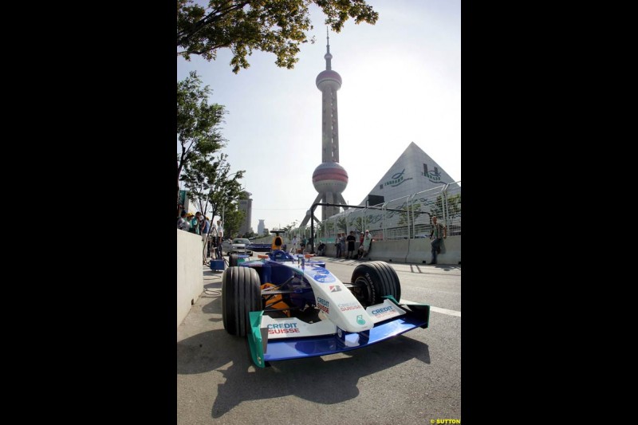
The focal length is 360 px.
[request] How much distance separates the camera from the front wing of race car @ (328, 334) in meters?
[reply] 2.69 meters
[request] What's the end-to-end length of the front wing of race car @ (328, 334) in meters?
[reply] 1.34 meters
